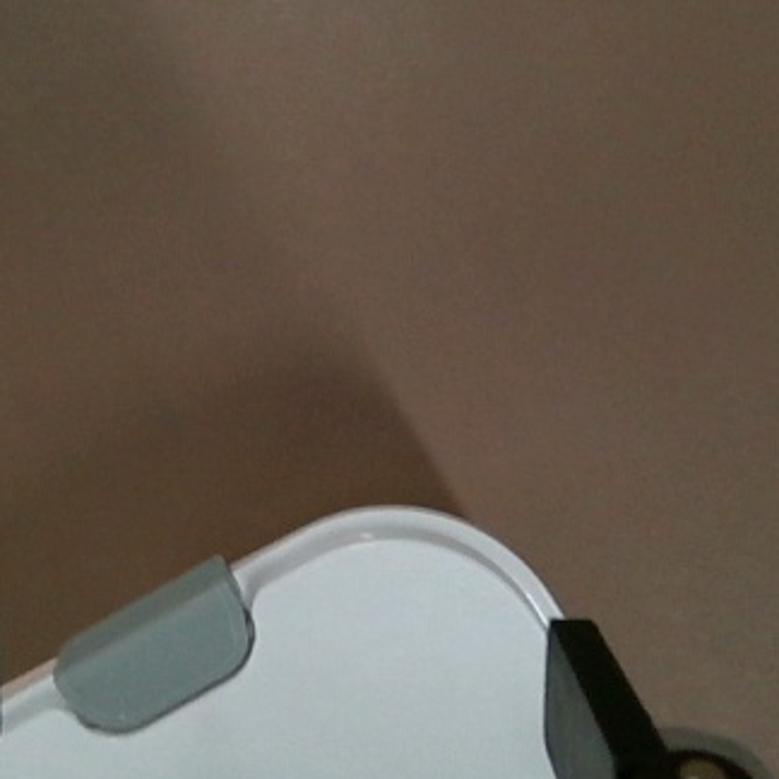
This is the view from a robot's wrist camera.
Give the fingertip-relative position of the box at pixel (347, 739), gripper frame. Give it in centimetres.
1.6cm to the right; 8.4cm down; 12.5cm forward
